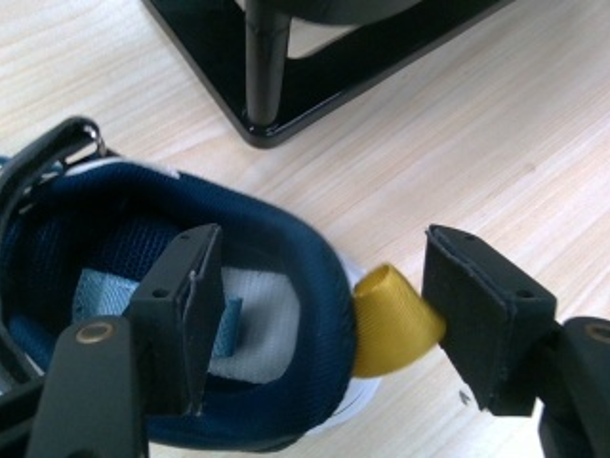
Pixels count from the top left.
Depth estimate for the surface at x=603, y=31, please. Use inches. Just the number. 10.3
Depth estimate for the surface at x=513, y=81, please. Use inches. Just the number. 9.6
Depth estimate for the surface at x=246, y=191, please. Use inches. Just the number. 8.0
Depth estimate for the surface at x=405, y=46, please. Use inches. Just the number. 8.8
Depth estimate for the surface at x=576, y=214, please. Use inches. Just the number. 8.9
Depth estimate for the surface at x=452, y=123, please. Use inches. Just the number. 9.1
